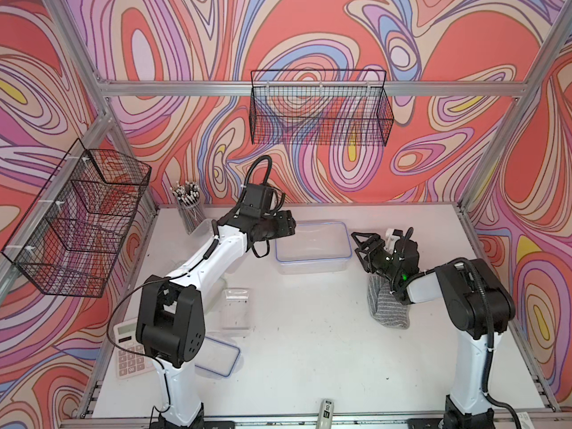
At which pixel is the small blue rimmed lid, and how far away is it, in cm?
(217, 357), 87.2 cm
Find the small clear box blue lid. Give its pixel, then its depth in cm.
(234, 316), 94.9 cm
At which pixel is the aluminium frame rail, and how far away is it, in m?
(107, 88), 0.893 m
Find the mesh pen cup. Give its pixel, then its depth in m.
(187, 194), 1.007 m
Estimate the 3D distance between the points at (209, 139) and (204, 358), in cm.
66.9
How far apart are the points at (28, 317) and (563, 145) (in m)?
1.289
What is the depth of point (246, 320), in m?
0.925
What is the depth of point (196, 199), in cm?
103.0
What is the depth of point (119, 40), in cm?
83.0
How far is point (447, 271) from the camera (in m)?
0.608
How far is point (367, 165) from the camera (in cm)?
114.0
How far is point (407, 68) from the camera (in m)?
0.899
